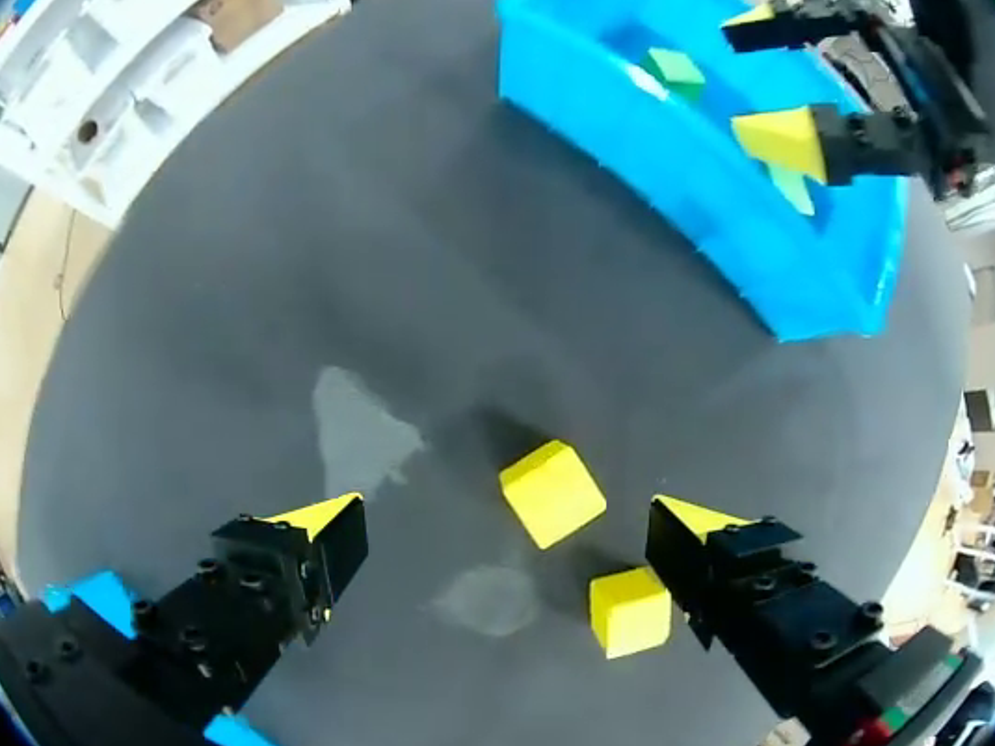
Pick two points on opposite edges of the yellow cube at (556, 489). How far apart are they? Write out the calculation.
Physical size ≈ 3.1 cm
Endpoints: (518, 514), (587, 470)
Apparent size = √((587 − 518)² + (514 − 470)²) = 82 px
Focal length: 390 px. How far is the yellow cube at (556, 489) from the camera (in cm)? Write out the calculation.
Distance = focal length × physical size / apparent size = 390 × 3.1 / 82 = 14.7 cm
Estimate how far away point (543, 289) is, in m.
0.18
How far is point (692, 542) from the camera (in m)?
0.08
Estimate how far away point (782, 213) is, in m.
0.12
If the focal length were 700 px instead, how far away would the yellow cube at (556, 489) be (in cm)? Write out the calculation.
Distance = focal length × physical size / apparent size = 700 × 3.1 / 82 = 26.5 cm
